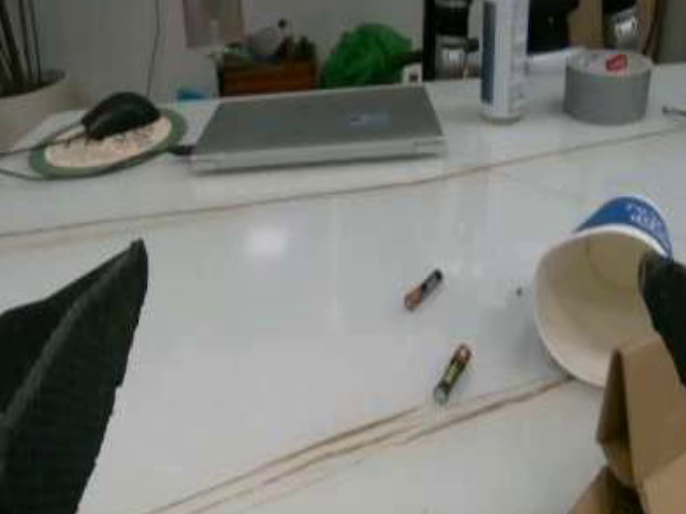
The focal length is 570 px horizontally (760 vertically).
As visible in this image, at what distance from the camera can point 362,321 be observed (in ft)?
1.455

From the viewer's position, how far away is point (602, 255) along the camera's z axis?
36.1cm

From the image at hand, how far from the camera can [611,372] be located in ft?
0.890

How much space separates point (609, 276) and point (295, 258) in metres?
0.264

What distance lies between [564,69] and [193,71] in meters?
1.913

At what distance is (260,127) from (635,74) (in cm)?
46.3

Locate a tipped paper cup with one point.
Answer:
[599,293]

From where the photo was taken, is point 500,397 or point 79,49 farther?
point 79,49

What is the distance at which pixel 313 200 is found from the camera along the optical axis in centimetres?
60.4

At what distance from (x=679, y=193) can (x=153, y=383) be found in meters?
0.507

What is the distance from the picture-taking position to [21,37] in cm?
234.2

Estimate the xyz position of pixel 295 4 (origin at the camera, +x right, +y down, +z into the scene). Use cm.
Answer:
(-20.7, -80.9, 242.1)

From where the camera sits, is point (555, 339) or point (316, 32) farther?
point (316, 32)

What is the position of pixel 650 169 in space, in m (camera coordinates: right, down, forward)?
(0.325, -0.070, 0.607)

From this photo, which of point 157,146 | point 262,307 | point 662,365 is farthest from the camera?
point 157,146

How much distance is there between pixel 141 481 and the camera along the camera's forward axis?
340 millimetres

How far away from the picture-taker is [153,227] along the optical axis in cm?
58.2

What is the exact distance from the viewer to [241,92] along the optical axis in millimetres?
2157
